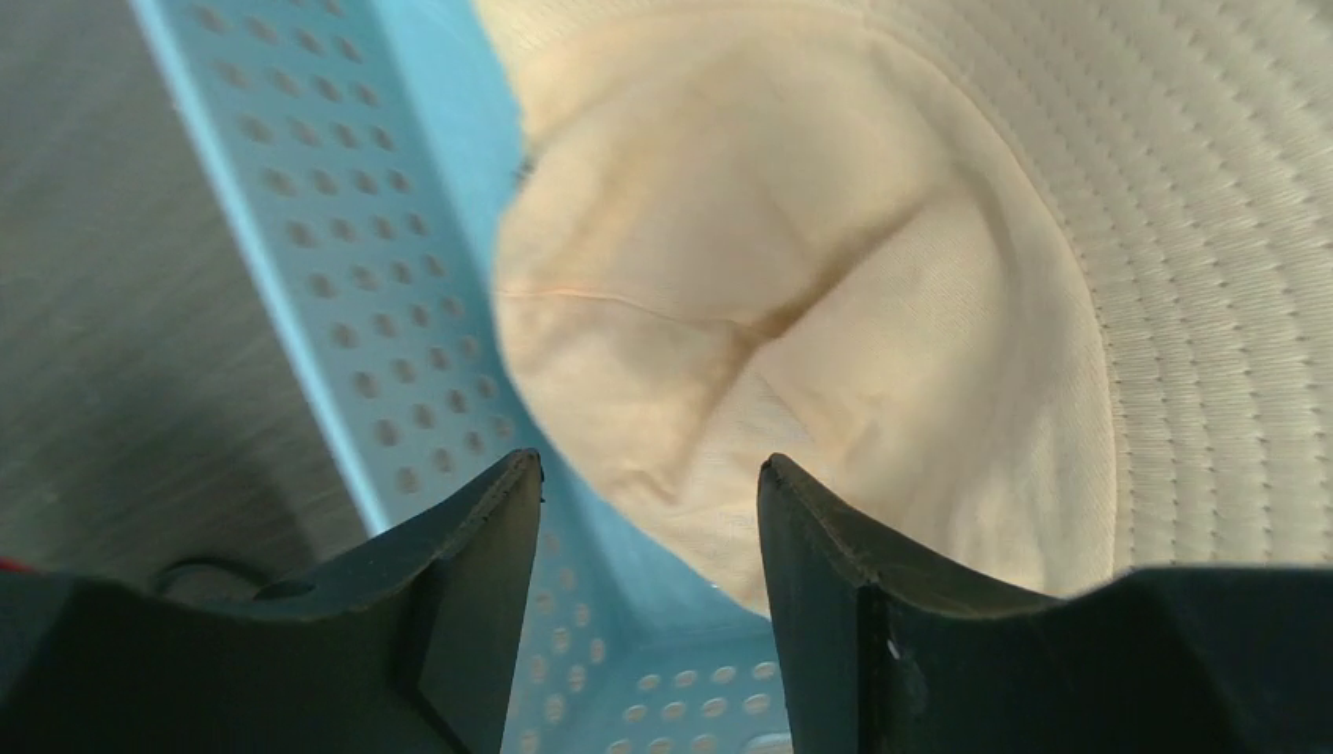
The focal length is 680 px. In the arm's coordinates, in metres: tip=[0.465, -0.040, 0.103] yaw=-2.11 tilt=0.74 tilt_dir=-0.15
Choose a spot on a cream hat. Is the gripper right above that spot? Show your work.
Cream hat: pixel (914, 250)
Spot straight below the gripper: (710, 408)
Error right in the image ≈ 0.054 m
Error up in the image ≈ 0.046 m
Image right, in the arm's axes = (cos(yaw), sin(yaw)) = (cos(-2.11), sin(-2.11)) = (-0.513, -0.858)
Image up, in the arm's axes = (-sin(yaw), cos(yaw)) = (0.858, -0.513)
Move = error right × image right + error up × image up = 0.054 × (-0.513, -0.858) + 0.046 × (0.858, -0.513) = (0.012, -0.070) m
New position = tip + move = (0.465, -0.040) + (0.012, -0.070) = (0.477, -0.110) m
Distance to move = √(0.012² + (-0.070)²) = 0.071 m
Lined up (within 0.02 m)? 0.071 ≥ 0.02, so no
